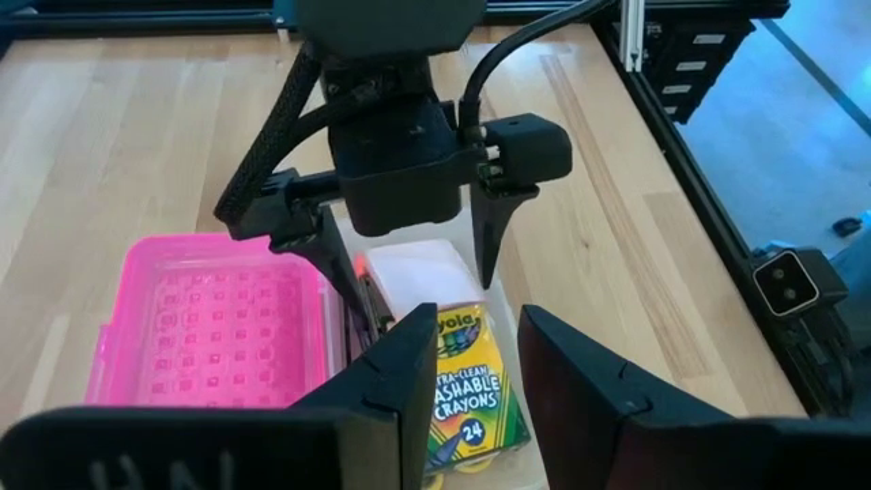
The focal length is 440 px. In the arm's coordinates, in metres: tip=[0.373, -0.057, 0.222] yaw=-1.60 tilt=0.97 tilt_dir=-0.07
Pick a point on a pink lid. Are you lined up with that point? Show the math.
Pink lid: pixel (204, 320)
Going straight down, the gripper lands at: (438, 466)
Error right in the picture ~ -0.179 m
Error up in the picture ~ 0.105 m
Picture right, in the arm's axes = (cos(yaw), sin(yaw)) = (cos(-1.60), sin(-1.60)) = (-0.029, -1.000)
Picture up, in the arm's axes = (-sin(yaw), cos(yaw)) = (1.000, -0.029)
Move = error right * picture right + error up * picture up = -0.179 * (-0.029, -1.000) + 0.105 * (1.000, -0.029) = (0.110, 0.176) m
Goal = tip + move = (0.373, -0.057) + (0.110, 0.176) = (0.483, 0.119) m
Distance to move = sqrt(0.110**2 + 0.176**2) = 0.208 m
Lined up (within 0.02 m)? 0.208 >= 0.02, so no
